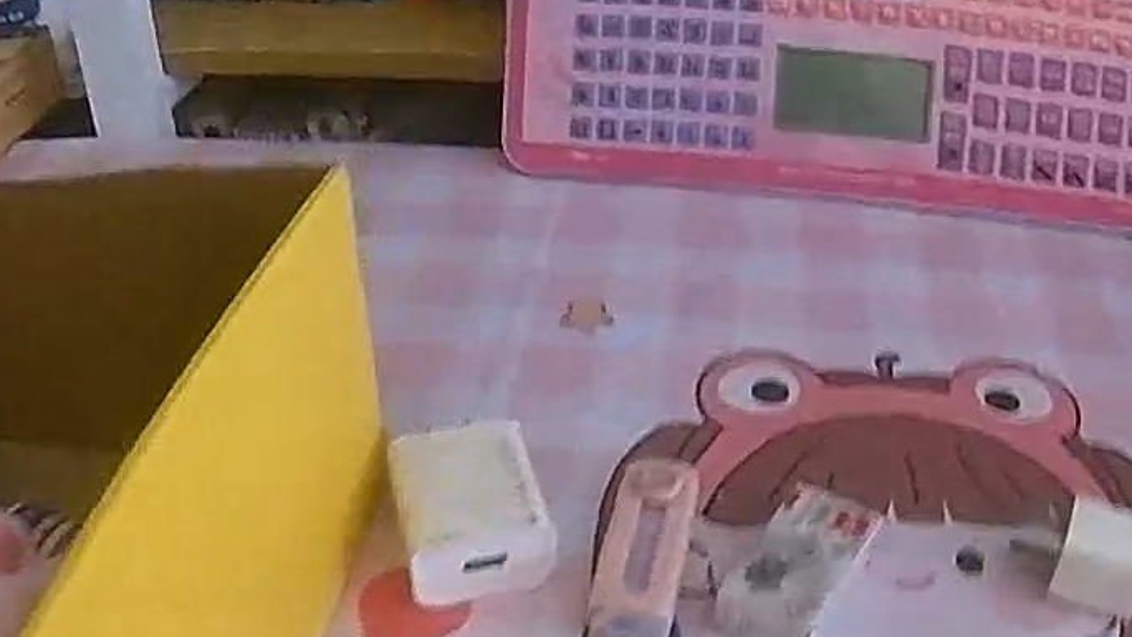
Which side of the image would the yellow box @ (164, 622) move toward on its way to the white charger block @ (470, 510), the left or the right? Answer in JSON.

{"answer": "right"}

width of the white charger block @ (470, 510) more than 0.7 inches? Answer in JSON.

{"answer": true}

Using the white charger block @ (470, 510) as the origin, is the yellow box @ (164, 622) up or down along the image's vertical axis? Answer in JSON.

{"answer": "down"}

